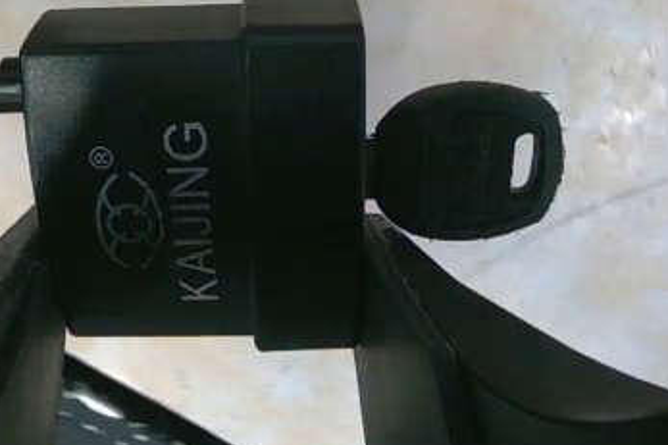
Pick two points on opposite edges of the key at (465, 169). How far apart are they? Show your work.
Real span ≈ 2.5 cm
Opposite edges: (465, 83), (465, 239)
Apparent span = 239 - 83 = 156 px
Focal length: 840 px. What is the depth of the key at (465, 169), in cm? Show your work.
Distance from the camera = focal length × real span / apparent span = 840 × 2.5 / 156 = 13.5 cm
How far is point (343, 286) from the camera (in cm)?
12.7
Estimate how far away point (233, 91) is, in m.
0.12
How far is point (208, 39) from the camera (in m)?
0.12
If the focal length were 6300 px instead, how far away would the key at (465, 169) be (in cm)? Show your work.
Distance from the camera = focal length × real span / apparent span = 6300 × 2.5 / 156 = 101.0 cm
